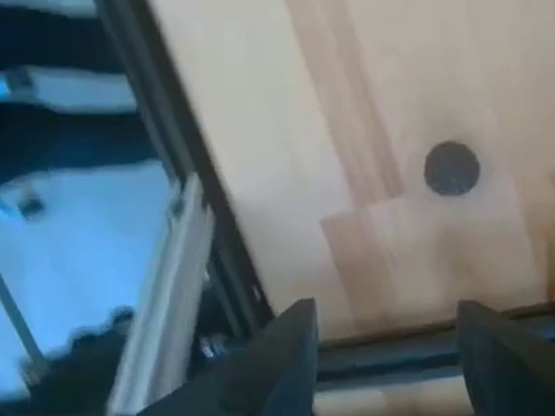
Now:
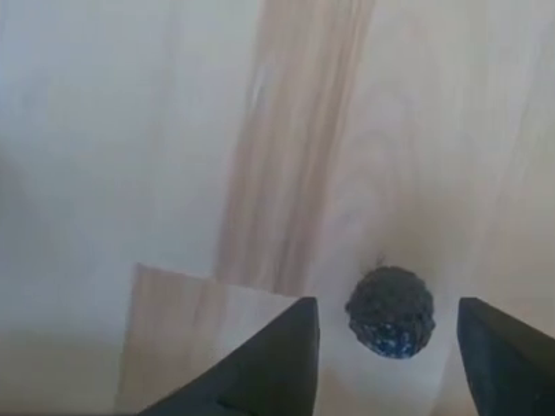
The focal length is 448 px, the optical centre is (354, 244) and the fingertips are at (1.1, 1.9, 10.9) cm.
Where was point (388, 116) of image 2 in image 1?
[388, 65]
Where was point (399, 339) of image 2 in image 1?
[460, 183]
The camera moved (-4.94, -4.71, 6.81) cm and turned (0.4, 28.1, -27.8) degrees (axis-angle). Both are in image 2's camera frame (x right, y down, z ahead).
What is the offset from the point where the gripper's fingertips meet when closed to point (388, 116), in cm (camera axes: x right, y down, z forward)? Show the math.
Match in image 1: (388, 65)
Lens distortion: small
With the camera's turn undone = (388, 65) rotated by (-0.4, -28.1, 27.8) degrees = (253, 46)
Parallax in x = 253 − 388 = -135 px
Pixels from centre = 253 − 354 = -101 px
Depth = (focal length × move right − pixels from centre × move ahead) / parallax = (448 × (-4.94) − (-101) × 6.81) / (-135) = (-2213.12 − (-687.81)) / (-135) = -1525.31 / (-135) = 11.3 cm
Right of the camera = (x − centre x) × depth / focal length = (388 − 354) × 11.3 / 448 = 0.9 cm
Down from the camera = (y − centre y) × depth / focal length = (116 − 244) × 11.3 / 448 = -3.2 cm
Offset = (right, down, depth) − fingertips = (0.9, -3.2, 11.3) − (1.1, 1.9, 10.9) = (-0.2, -5.1, 0.4) cm
Between the fingers? no
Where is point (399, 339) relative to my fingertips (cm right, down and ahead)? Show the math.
Match in image 1: (460, 183)
Lens distortion: small
With the camera's turn undone = (460, 183) rotated by (-0.4, -28.1, 27.8) degrees = (260, 190)
Parallax in y = 190 − 339 = -149 px
Pixels from centre = 190 − 244 = -54 px
Depth = (focal length × move down − pixels from centre × move ahead) / parallax = (448 × (-4.71) − (-54) × 6.81) / (-149) = (-2110.08 − (-367.74)) / (-149) = -1742.34 / (-149) = 11.7 cm
Right of the camera = (x − centre x) × depth / focal length = (399 − 354) × 11.7 / 448 = 1.2 cm
Down from the camera = (y − centre y) × depth / focal length = (339 − 244) × 11.7 / 448 = 2.5 cm
Offset = (right, down, depth) − fingertips = (1.2, 2.5, 11.7) − (1.1, 1.9, 10.9) = (0.1, 0.6, 0.8) cm
Between the fingers? maybe
